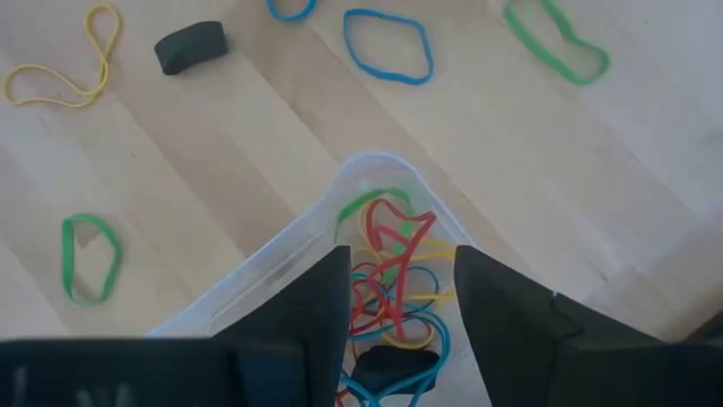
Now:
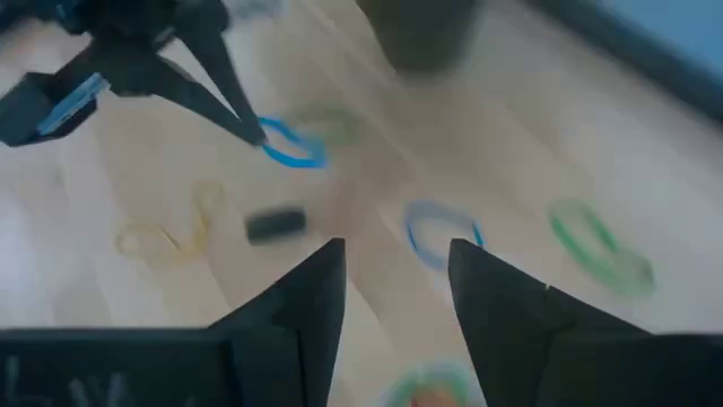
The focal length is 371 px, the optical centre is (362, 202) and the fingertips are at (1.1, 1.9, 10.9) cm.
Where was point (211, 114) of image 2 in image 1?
out of view
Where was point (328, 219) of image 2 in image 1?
[251, 38]
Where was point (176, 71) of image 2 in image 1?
out of view
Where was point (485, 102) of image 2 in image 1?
out of view
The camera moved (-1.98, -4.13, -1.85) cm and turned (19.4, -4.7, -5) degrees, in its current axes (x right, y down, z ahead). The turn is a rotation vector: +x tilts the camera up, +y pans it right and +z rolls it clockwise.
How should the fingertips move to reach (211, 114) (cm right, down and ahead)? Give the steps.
In image 1: out of view, so can't triangulate
Depth ~ 21.5 cm
Right of the camera = (x - centre x) * depth / focal length = (211 - 362) * 21.5 / 371 = -8.8 cm
Down from the camera = (y - centre y) * depth / focal length = (114 - 202) * 21.5 / 371 = -5.1 cm
Offset = (right, down, depth) - fingertips = (-8.8, -5.1, 21.5) - (1.1, 1.9, 10.9) = (-9.9, -7.0, 10.6) cm
Would closing now pinch that exact spot? no
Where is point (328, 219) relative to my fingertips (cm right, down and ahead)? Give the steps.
In image 1: (251, 38)
Lens distortion: small
With the camera's turn undone = (251, 38) rotated by (-19.4, 4.7, 5) degrees = (299, 168)
Parallax in y = 168 - 219 = -51 px
Pixels from centre = 168 - 202 = -34 px
Depth = (focal length * move down - pixels from centre * move ahead) / parallax = (371 * (-4.13) - (-34) * (-1.85)) / (-51) = (-1532.23 - 62.9) / (-51) = -1595.13 / (-51) = 31.3 cm
Right of the camera = (x - centre x) * depth / focal length = (328 - 362) * 31.3 / 371 = -2.9 cm
Down from the camera = (y - centre y) * depth / focal length = (219 - 202) * 31.3 / 371 = 1.4 cm
Offset = (right, down, depth) - fingertips = (-2.9, 1.4, 31.3) - (1.1, 1.9, 10.9) = (-4.0, -0.5, 20.4) cm
Would closing now pinch that exact spot? no
